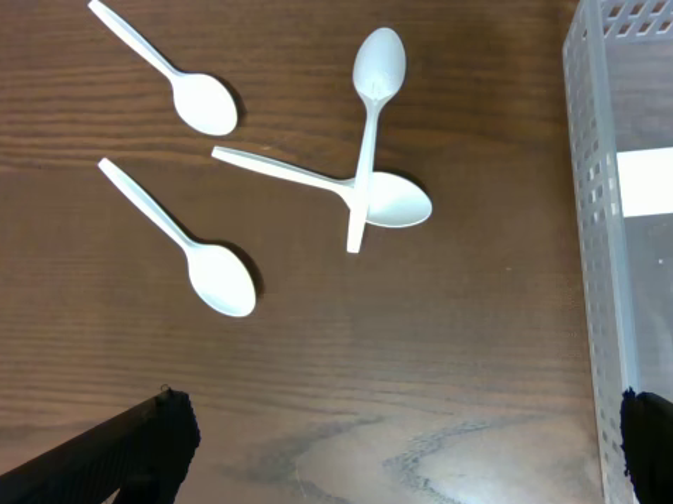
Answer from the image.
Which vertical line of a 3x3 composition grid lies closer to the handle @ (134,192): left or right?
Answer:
Left.
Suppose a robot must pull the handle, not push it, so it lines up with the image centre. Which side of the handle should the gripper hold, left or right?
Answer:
Right.
